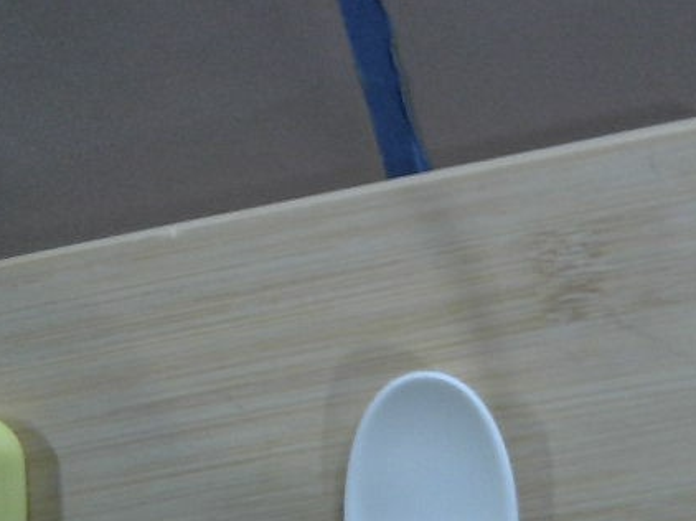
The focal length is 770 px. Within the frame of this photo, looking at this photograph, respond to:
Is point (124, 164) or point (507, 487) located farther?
point (124, 164)

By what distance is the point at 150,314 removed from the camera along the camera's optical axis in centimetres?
16.5

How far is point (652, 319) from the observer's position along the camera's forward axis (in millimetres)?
153

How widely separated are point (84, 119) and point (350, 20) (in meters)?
0.07

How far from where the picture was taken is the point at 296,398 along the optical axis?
162mm

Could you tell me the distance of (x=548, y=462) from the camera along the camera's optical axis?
0.16 metres

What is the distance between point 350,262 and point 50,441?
7.5 cm

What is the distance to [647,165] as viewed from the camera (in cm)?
15.3

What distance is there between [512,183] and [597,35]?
0.140ft

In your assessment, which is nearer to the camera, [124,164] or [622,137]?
[622,137]

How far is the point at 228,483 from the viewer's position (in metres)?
0.16

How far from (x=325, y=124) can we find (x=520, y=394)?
0.07 meters

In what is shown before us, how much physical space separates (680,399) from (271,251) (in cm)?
9.0

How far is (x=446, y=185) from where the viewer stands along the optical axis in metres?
0.16

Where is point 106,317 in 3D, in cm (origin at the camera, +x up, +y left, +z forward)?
(-1.2, 5.1, 16.6)

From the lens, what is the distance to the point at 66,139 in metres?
0.18

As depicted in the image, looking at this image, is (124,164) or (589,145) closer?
(589,145)

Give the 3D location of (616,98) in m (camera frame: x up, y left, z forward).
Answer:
(0.036, -0.059, 0.169)

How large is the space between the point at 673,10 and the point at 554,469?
103 millimetres

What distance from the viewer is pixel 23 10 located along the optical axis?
183 mm

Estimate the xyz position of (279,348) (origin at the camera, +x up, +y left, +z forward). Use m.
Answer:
(-0.019, 0.014, 0.162)
